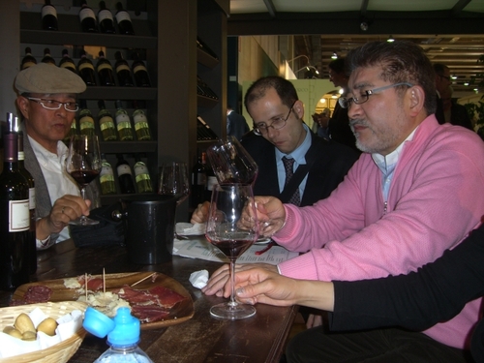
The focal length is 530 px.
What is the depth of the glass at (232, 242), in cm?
94.4
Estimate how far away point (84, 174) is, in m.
1.345
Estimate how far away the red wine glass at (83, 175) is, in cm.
139.2
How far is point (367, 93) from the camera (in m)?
1.157
